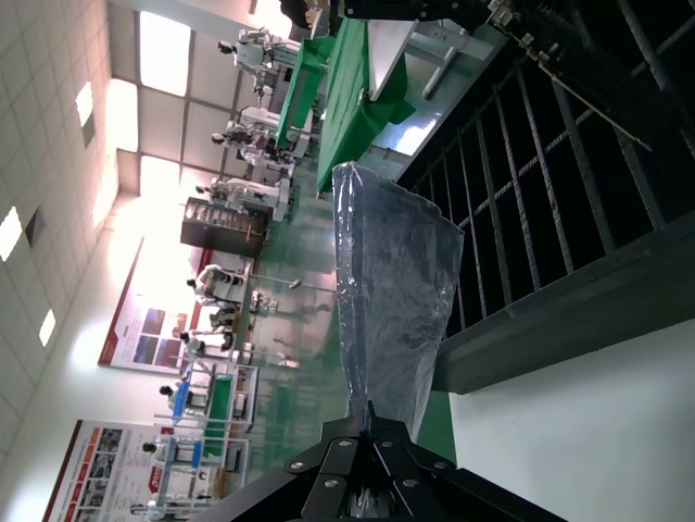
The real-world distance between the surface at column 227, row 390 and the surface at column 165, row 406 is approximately 58.7 inches.
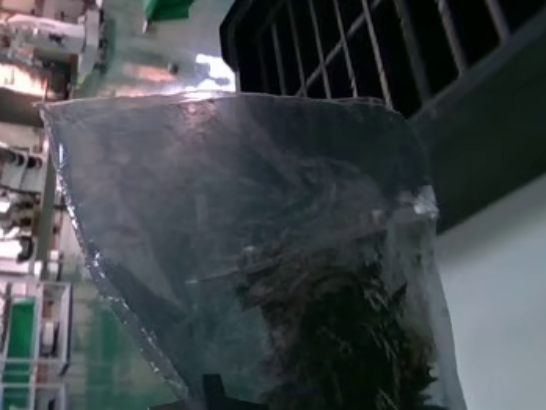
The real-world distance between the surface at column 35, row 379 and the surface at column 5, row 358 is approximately 18.2 inches.
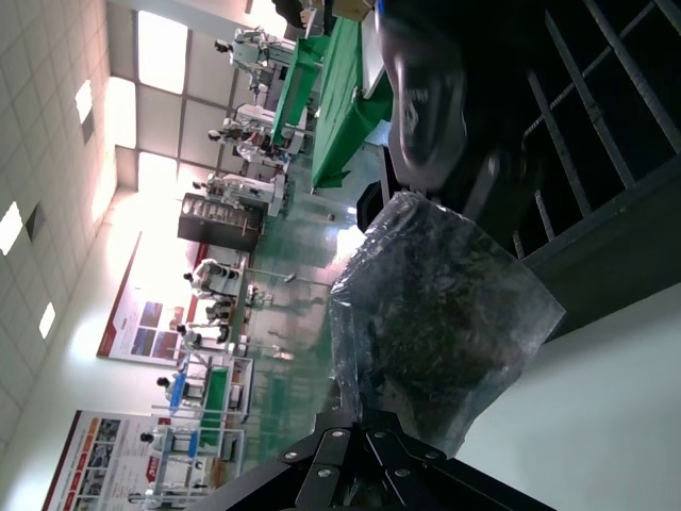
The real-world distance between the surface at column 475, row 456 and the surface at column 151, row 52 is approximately 296.6 inches.
